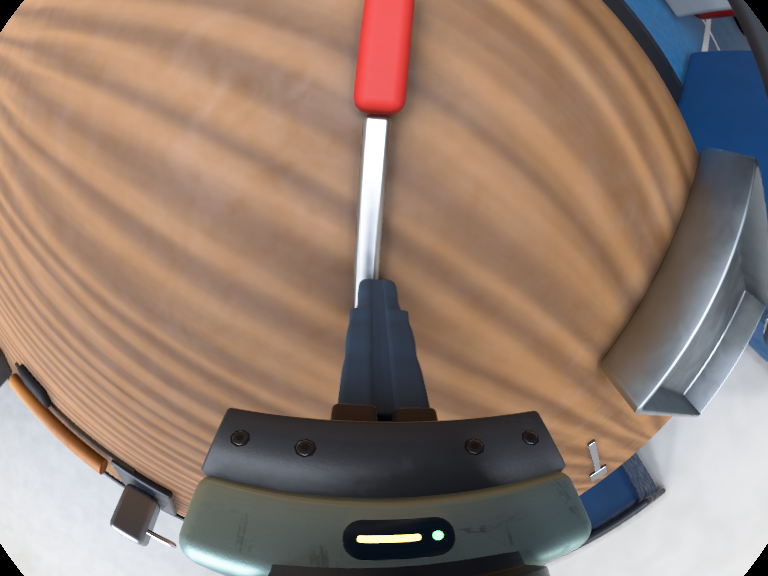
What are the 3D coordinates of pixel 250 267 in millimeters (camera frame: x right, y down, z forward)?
(-92, -14, 177)

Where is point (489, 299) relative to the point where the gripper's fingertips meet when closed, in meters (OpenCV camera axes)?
(0.083, 0.006, 0.028)

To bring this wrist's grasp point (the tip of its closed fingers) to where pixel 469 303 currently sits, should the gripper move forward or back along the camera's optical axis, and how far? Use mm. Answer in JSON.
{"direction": "forward", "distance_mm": 29}

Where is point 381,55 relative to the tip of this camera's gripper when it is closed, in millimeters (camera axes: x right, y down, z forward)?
(3, -121, -61)

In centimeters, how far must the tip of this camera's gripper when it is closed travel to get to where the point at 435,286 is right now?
4.6

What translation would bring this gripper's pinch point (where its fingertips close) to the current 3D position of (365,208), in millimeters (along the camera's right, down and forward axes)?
(-6, -48, -13)

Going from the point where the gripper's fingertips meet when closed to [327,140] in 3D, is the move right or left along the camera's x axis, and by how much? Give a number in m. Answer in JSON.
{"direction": "left", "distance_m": 0.029}

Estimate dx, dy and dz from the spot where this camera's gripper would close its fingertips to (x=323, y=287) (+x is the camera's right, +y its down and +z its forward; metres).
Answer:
(-0.037, -0.003, 0.018)

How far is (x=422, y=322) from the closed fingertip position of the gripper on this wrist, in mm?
53

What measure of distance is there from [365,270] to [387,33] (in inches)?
5.52

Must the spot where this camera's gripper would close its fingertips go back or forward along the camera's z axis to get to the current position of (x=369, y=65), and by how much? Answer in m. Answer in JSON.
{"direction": "back", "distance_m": 0.059}

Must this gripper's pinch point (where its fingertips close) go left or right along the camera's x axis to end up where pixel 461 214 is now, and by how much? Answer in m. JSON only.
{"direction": "right", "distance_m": 0.054}

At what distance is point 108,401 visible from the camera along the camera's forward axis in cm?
25.3

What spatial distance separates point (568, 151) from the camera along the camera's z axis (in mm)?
149

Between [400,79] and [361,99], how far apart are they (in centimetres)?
2.3

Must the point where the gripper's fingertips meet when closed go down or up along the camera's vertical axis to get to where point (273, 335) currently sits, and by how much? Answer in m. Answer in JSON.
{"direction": "down", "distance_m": 0.035}

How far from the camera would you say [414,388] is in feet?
0.27

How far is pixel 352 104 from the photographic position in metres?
0.14

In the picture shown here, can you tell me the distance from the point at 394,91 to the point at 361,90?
17mm

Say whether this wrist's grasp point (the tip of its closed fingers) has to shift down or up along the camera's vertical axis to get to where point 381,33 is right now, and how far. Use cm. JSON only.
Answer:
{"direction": "up", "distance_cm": 13.4}
